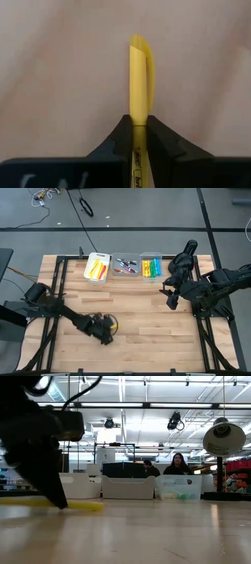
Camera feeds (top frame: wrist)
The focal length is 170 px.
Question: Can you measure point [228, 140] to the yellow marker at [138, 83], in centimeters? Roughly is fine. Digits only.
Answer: 8

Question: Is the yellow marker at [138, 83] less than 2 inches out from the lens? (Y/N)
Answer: N.

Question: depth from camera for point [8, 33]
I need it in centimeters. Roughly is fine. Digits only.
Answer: 12

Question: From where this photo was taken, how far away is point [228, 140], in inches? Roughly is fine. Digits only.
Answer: 5

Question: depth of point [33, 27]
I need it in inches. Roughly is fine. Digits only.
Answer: 5

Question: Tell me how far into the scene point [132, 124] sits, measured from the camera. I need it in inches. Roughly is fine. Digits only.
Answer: 4

